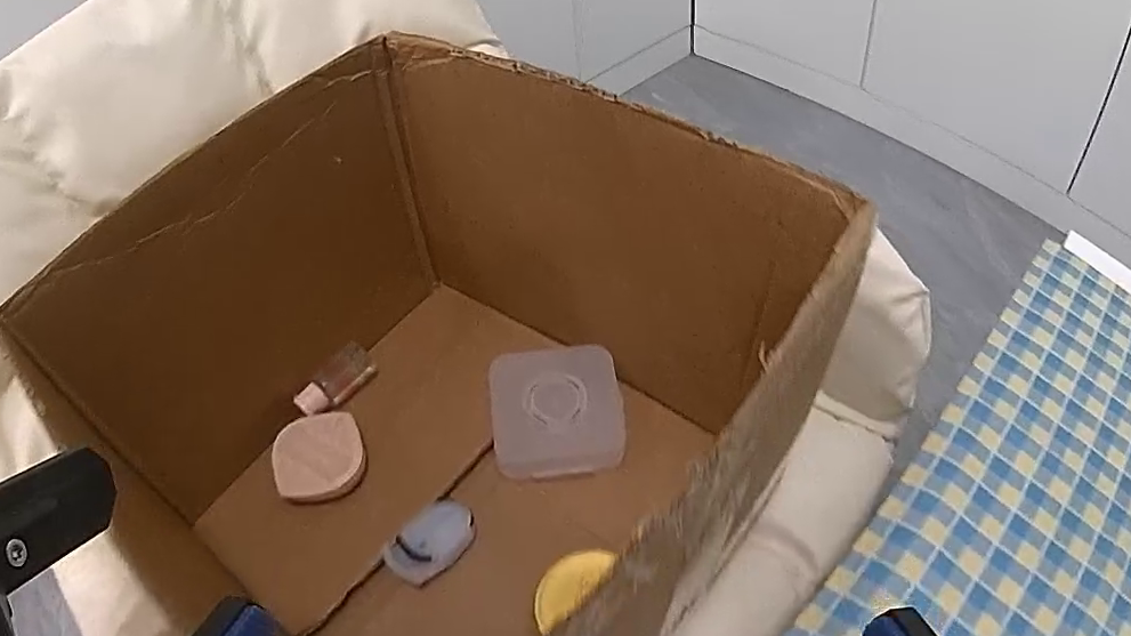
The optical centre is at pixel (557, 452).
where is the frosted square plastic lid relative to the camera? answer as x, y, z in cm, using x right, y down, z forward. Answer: (-0.5, -0.4, 43.1)
